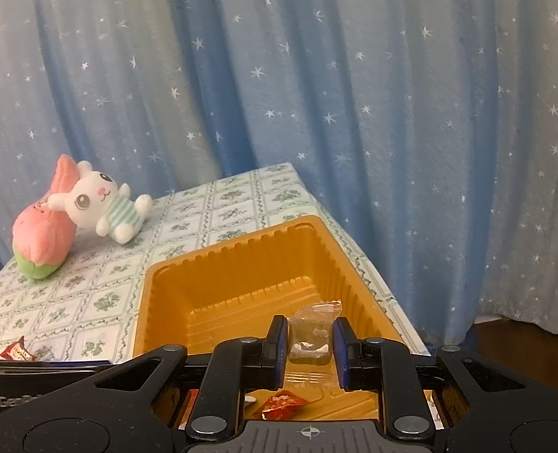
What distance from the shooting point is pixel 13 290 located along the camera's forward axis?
0.563 m

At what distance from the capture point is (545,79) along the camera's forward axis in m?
0.628

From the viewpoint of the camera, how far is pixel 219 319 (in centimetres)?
37.7

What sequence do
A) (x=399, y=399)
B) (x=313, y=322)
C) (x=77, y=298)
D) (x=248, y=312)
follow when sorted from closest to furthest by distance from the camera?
1. (x=399, y=399)
2. (x=313, y=322)
3. (x=248, y=312)
4. (x=77, y=298)

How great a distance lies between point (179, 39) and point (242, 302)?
22.10 inches

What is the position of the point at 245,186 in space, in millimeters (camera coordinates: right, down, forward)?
(-69, -80, 700)

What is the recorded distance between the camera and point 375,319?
243 millimetres

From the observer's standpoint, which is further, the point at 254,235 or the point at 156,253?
the point at 156,253

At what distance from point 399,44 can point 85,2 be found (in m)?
0.770

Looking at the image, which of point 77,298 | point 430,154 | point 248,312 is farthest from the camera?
point 430,154

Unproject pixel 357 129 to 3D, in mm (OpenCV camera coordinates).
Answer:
(181, -230, 779)

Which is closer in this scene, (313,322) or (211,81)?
(313,322)

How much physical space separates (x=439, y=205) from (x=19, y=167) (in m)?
1.239

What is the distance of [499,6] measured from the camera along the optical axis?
56.4cm

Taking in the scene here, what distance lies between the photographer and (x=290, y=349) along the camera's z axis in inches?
4.86

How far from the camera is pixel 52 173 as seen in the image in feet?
2.917

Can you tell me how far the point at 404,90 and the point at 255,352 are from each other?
739mm

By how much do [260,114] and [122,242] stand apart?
41.5 cm

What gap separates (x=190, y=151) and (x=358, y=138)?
0.389 meters

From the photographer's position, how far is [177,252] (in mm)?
526

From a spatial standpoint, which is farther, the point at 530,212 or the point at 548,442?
the point at 530,212

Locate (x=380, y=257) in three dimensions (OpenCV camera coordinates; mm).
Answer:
(279, 86, 931)

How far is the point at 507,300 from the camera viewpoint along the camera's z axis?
39.72 inches
